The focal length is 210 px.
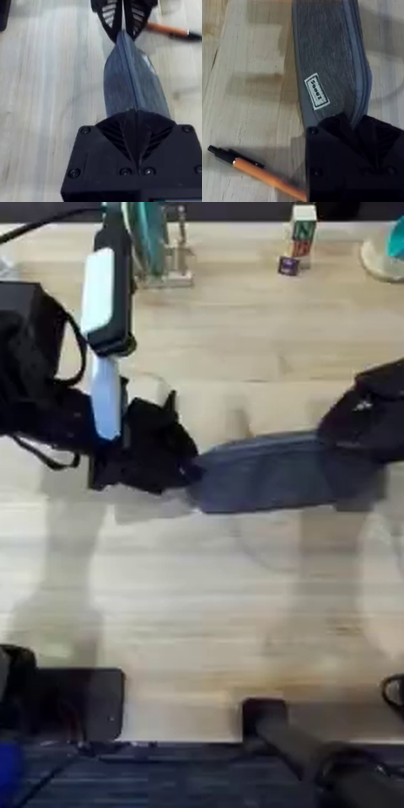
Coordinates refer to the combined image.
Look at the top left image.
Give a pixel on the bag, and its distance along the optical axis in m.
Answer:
(132, 78), 0.233 m

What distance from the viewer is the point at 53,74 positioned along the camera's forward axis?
0.366 metres

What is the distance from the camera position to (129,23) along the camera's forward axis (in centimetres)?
28.3

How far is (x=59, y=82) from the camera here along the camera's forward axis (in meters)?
0.360

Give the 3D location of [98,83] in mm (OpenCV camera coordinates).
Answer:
(-3, -28, 349)

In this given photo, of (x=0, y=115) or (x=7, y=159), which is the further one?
(x=0, y=115)

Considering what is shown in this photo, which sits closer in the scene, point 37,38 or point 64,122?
point 64,122

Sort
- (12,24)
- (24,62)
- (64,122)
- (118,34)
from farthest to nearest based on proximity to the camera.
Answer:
(12,24)
(24,62)
(64,122)
(118,34)

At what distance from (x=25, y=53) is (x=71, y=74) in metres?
0.094

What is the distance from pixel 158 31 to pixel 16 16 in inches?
10.50

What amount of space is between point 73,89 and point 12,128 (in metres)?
0.106

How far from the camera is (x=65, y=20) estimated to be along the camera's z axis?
1.327ft

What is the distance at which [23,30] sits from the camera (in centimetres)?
40.9

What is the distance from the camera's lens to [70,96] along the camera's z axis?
34.8 cm

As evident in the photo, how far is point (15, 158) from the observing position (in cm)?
32.5

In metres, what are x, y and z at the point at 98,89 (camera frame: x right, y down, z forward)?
(-0.004, -0.019, 0.346)

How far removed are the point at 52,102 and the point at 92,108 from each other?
0.065 metres

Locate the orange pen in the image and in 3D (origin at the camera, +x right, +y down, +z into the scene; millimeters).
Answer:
[174,31], at (129, -122, 353)

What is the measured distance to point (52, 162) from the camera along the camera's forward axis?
0.315 m
